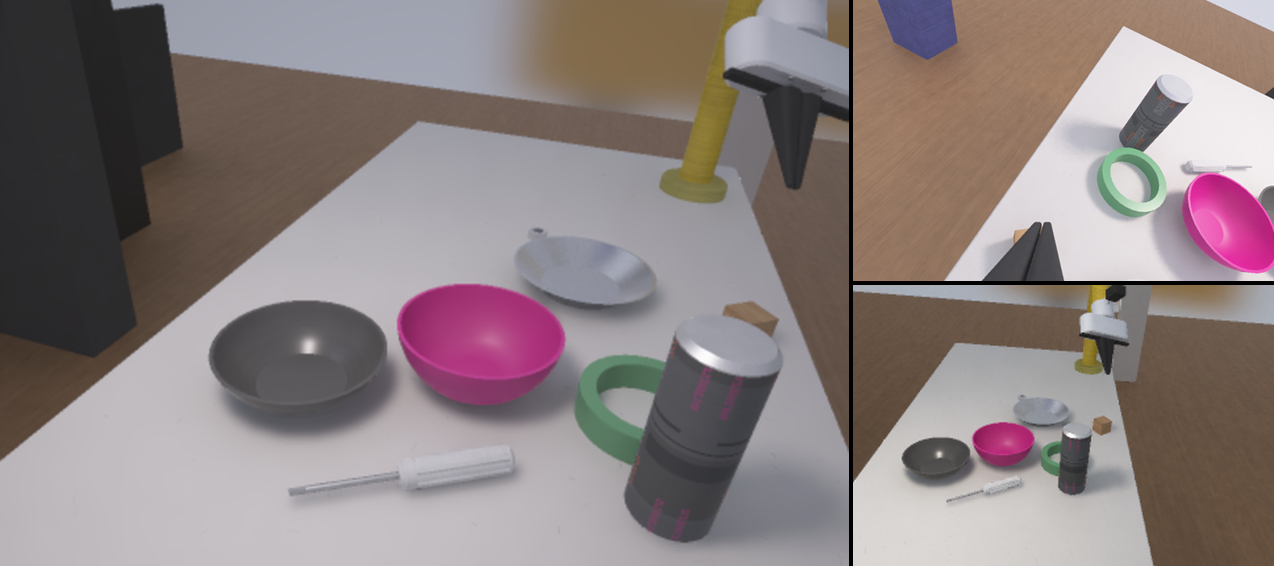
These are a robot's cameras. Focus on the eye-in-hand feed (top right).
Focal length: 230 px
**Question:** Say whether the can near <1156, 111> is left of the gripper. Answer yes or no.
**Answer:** No

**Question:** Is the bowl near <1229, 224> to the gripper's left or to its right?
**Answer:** Right

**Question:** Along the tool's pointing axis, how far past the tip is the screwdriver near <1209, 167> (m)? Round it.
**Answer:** 0.24m

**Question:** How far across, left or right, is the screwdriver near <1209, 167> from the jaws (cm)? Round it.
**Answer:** 25cm right

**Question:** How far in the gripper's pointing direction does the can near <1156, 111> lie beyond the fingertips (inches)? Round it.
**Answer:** 7in

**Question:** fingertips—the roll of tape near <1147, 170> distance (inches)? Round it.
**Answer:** 10in

